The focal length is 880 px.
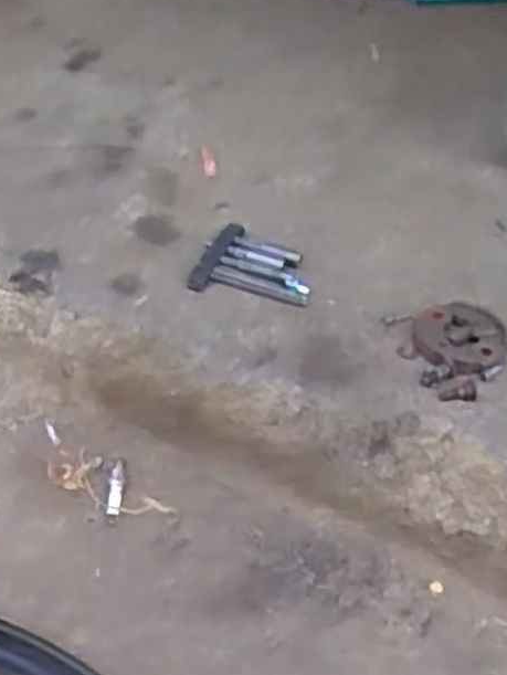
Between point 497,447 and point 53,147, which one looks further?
point 53,147

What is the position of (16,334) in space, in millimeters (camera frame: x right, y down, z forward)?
(-208, -3, 765)

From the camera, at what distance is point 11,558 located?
69.5cm

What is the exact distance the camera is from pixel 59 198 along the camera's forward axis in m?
0.823

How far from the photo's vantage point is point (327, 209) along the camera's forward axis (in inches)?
32.84

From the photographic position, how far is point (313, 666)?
0.639m

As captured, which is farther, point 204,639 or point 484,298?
point 484,298

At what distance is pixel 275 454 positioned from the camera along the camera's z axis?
69.2 centimetres

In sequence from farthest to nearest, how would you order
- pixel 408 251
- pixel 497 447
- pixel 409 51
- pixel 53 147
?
1. pixel 409 51
2. pixel 53 147
3. pixel 408 251
4. pixel 497 447

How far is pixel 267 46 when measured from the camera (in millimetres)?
1073

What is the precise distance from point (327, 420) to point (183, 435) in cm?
14.0

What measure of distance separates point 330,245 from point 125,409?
0.234m

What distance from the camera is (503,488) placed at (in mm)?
629

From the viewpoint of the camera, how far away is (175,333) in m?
0.704

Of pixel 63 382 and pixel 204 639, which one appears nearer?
pixel 204 639

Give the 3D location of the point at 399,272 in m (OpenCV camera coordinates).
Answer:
(0.123, -0.055, 0.748)

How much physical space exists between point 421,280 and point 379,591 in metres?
0.258

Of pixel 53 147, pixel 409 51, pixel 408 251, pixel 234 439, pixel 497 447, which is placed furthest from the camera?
pixel 409 51

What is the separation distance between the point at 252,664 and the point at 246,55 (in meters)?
0.686

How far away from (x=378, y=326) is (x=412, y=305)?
34 mm

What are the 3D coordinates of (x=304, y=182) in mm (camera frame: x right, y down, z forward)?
(50, -153, 877)

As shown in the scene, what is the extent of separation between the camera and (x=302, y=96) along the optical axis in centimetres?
97.6

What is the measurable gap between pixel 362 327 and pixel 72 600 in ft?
1.029
